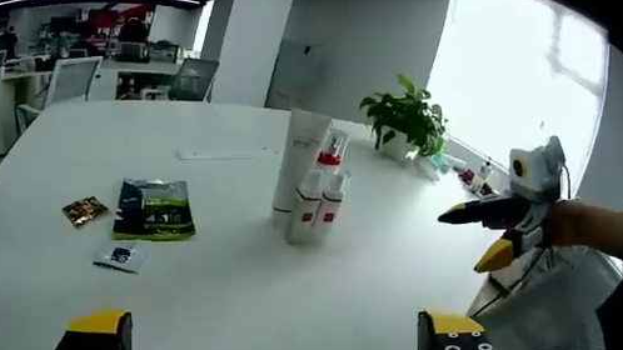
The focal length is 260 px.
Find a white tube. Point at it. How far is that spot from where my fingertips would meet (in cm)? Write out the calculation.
Where the fingertips would meet: at (271, 297), depth ~ 12.4 cm
White tube: at (309, 128), depth ~ 34.7 cm
Ahead = object depth - fingertip depth = 34.7 - 12.4 = 22.3 cm
Right of the fingertips ~ 4.7 cm
Down from the fingertips ~ -14.2 cm
Straight-line distance = sqrt(ahead**2 + right**2 + down**2) = sqrt(22.3**2 + 4.7**2 + (-14.2)**2) = 26.9 cm
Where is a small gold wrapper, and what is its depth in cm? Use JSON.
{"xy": [86, 209], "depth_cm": 32.4}
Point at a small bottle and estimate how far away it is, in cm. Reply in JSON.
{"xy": [309, 190], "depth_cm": 35.1}
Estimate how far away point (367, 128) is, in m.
1.597
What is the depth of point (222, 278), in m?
0.299
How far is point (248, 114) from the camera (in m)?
1.063
